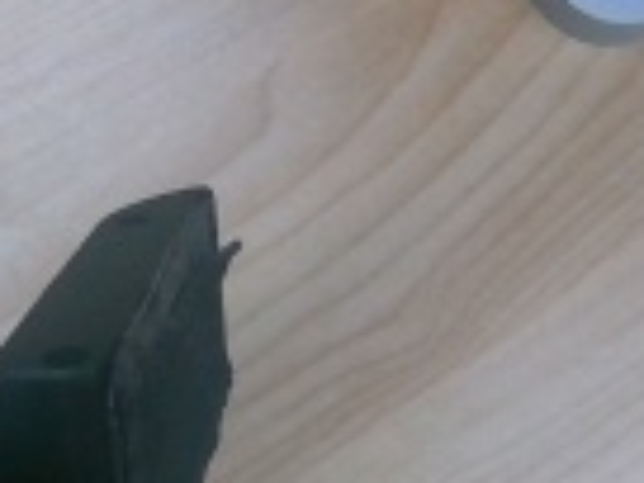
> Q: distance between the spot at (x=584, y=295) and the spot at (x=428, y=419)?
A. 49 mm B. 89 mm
A
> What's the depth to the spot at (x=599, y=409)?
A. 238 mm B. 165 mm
A
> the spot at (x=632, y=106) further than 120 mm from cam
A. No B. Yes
B
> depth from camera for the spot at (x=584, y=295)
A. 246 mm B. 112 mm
A
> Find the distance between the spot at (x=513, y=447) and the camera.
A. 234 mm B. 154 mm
A
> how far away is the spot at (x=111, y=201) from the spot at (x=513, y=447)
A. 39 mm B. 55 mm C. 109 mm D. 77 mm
C
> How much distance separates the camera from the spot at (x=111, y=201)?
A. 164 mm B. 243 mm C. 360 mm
B
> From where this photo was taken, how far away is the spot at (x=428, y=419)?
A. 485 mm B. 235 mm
B
